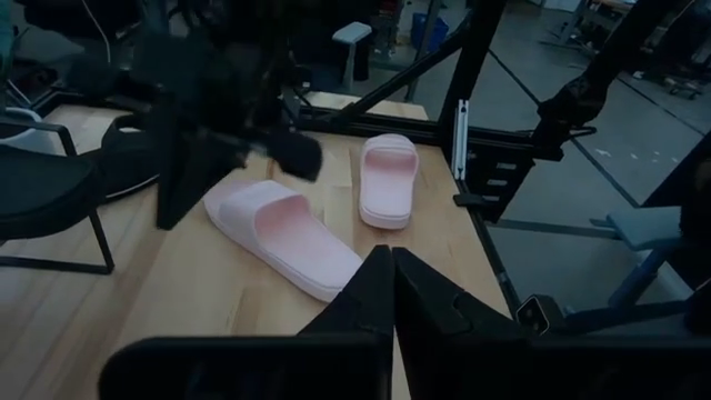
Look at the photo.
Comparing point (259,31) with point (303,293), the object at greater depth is point (303,293).
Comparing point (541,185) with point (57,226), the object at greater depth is point (541,185).
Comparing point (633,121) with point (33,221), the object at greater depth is point (633,121).
